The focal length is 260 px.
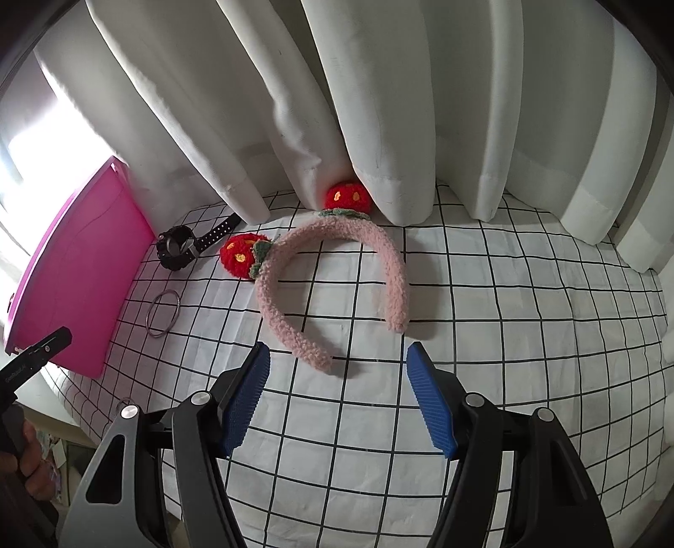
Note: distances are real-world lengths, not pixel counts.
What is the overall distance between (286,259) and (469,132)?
0.24 m

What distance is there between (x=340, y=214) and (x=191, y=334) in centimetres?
22.0

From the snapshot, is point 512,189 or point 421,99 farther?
point 512,189

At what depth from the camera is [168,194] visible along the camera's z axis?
367 mm

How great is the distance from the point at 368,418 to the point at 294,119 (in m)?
0.28

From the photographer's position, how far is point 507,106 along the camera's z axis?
0.14 metres

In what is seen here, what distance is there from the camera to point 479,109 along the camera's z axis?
16.6 centimetres

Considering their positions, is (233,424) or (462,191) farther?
(462,191)

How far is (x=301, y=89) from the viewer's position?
0.18 metres

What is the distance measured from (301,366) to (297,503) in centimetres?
12.9

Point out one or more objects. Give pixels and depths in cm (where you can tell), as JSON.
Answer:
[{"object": "metal bangle", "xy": [163, 313]}, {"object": "black watch", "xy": [181, 247], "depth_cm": 33.9}, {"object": "cloth", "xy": [505, 337], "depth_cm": 19.8}]

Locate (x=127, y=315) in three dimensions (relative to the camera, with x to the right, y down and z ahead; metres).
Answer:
(-0.342, 0.045, 0.317)

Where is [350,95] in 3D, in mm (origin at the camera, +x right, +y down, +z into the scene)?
(9, -154, 166)

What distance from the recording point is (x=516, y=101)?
5.35 inches

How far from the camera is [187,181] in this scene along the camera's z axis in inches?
14.44

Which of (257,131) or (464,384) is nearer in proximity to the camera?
(464,384)

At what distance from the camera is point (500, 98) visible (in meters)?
0.14

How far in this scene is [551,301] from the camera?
0.661 feet
